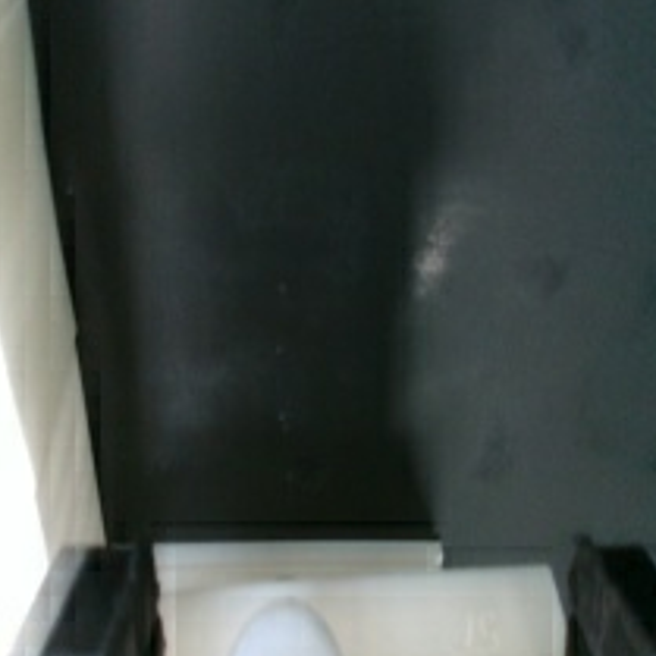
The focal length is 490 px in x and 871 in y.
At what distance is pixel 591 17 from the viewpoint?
11.1 cm

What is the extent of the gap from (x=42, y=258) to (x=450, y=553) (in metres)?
0.141

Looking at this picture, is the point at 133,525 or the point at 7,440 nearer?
the point at 7,440

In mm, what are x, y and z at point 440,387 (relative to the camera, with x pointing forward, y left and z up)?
(151, -34, -10)

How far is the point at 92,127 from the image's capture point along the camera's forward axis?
11.2 centimetres

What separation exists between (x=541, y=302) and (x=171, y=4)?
10.6 centimetres

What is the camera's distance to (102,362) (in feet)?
0.449

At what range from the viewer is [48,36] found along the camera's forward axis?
10.3 cm

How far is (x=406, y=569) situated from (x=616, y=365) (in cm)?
7.8

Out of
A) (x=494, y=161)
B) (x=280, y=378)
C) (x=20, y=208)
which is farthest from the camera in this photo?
(x=280, y=378)

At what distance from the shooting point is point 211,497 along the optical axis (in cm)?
16.1

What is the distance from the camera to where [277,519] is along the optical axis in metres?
0.168

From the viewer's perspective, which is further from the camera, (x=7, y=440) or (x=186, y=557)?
(x=186, y=557)

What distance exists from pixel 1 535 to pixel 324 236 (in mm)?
85

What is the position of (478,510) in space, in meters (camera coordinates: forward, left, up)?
(0.174, -0.053, -0.036)

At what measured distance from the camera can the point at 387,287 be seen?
0.135m

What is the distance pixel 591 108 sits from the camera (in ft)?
0.392

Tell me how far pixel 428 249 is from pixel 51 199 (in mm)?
92

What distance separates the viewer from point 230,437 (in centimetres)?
15.1

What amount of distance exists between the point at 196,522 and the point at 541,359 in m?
0.113

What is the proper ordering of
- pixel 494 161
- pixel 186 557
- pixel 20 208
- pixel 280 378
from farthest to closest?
pixel 186 557 > pixel 280 378 > pixel 494 161 > pixel 20 208

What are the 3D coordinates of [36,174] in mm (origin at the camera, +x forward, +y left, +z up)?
(107, 63, 19)

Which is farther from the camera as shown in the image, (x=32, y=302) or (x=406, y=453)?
(x=406, y=453)
